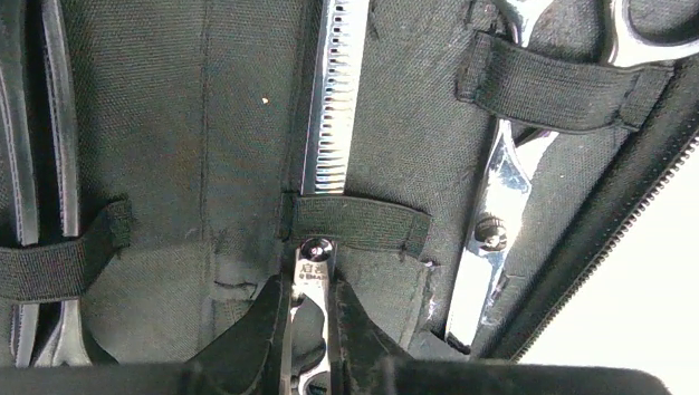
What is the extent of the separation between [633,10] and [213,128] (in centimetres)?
9.7

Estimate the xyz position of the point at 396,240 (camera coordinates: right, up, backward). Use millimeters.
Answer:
(13, -12, -136)

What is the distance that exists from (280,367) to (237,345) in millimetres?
10

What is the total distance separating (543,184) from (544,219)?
0.44 inches

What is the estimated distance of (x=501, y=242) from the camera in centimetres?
13.4

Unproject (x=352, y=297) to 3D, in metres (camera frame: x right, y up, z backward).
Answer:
(0.001, -0.025, -0.121)

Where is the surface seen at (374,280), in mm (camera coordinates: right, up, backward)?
(7, -25, -144)

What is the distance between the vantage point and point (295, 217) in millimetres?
128

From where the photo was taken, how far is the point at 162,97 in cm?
10.9

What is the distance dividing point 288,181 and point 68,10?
0.061 metres

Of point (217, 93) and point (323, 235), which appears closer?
point (217, 93)

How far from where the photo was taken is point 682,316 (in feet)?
0.545

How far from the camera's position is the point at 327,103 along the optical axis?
11.4 cm

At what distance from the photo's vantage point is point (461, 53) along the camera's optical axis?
0.113 meters

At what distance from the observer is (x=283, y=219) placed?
0.430 feet

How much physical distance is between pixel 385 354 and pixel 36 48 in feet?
0.299

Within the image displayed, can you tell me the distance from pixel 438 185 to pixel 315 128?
0.037m

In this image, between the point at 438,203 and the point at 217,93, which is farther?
the point at 438,203

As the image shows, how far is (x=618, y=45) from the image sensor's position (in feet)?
0.363

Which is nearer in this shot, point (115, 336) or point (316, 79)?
point (316, 79)

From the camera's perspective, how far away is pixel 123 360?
0.146m
